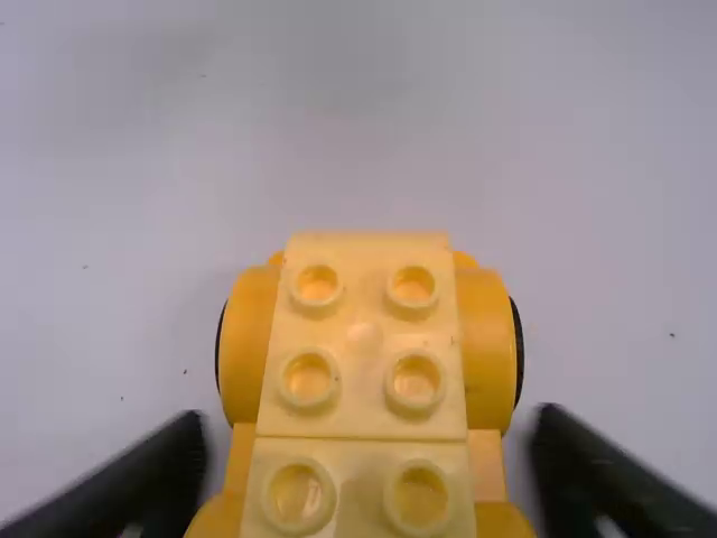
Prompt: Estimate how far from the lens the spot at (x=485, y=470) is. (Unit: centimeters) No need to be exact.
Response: ~8 cm

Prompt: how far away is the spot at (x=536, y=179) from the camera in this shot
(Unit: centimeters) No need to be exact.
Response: ~14 cm

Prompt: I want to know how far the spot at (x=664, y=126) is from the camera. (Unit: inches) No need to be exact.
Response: ~6 in

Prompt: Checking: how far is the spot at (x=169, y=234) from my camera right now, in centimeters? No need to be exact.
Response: ~13 cm

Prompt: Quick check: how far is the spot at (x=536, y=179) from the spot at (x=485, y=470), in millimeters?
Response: ~100 mm

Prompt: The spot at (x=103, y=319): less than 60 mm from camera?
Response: nope

